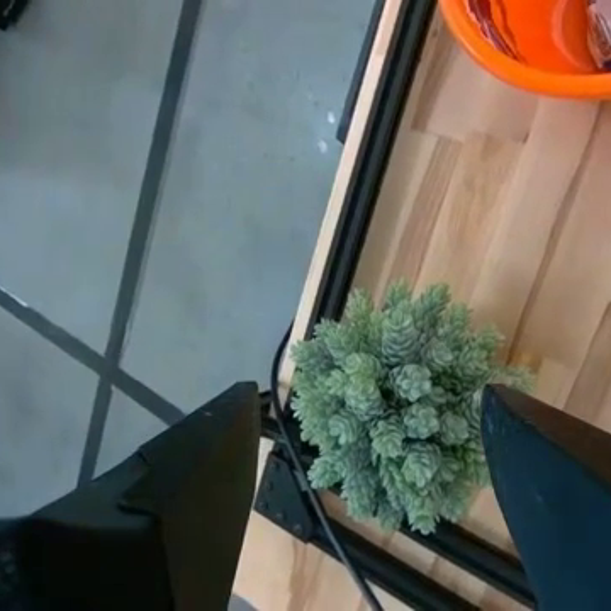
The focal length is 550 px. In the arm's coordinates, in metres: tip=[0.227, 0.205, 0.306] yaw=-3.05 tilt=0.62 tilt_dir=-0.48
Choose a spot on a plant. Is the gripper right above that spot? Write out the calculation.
Plant: pixel (396, 403)
Spot straight below the gripper: (574, 326)
Error right in the image ≈ -0.081 m
Error up in the image ≈ -0.041 m
Image right, in the arm's axes = (cos(yaw), sin(yaw)) = (cos(-3.05), sin(-3.05)) = (-0.996, -0.091)
Image up, in the arm's axes = (-sin(yaw), cos(yaw)) = (0.091, -0.996)
Move = error right × image right + error up × image up = -0.081 × (-0.996, -0.091) + (-0.041) × (0.091, -0.996) = (0.077, 0.048) m
Goal = tip + move = (0.227, 0.205) + (0.077, 0.048) = (0.304, 0.253) m
Distance to move = √(0.077² + 0.048²) = 0.091 m
Lined up (within 0.02 m)? 0.091 ≥ 0.02, so no
